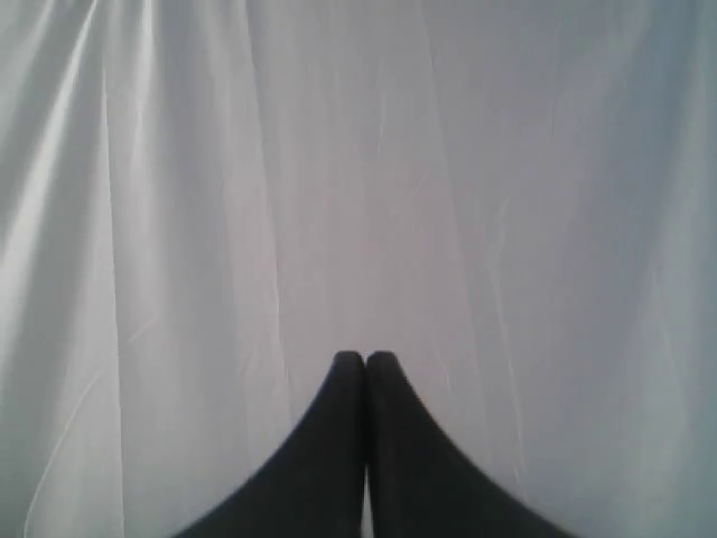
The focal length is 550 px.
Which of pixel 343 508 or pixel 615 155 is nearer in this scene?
pixel 343 508

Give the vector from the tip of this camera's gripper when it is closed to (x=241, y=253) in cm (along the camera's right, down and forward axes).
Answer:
(-14.2, -2.0, 54.9)

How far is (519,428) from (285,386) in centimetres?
27.6

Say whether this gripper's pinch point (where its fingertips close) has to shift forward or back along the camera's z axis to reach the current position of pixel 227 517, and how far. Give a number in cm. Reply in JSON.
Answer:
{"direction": "back", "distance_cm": 5.6}

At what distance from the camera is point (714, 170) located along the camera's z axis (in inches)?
24.34

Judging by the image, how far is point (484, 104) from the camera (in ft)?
2.177

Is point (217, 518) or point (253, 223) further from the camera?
point (253, 223)

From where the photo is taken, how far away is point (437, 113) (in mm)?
667

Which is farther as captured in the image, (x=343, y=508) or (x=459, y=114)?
(x=459, y=114)

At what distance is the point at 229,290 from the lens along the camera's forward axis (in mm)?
666

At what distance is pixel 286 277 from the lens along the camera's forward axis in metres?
0.664

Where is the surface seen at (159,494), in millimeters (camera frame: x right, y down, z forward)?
(-225, 286, 636)

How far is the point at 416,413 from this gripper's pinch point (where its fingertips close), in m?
0.031

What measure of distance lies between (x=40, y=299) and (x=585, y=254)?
640 millimetres

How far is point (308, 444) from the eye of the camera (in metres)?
0.081

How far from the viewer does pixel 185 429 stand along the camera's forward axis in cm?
64.7

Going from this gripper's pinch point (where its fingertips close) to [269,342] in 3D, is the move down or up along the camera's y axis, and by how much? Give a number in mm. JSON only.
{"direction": "down", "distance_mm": 85}

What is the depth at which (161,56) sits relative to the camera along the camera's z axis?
652 millimetres

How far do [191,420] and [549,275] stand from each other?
1.487 ft

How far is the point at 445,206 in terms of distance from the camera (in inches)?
26.01

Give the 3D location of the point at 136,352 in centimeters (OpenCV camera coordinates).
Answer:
(-25.7, 12.6, 64.7)

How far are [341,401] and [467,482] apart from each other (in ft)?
0.090

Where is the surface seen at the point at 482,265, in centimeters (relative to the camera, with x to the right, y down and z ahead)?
(14.9, 2.5, 65.4)

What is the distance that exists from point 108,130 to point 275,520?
0.682m

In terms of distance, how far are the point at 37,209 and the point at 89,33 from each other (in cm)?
21.4
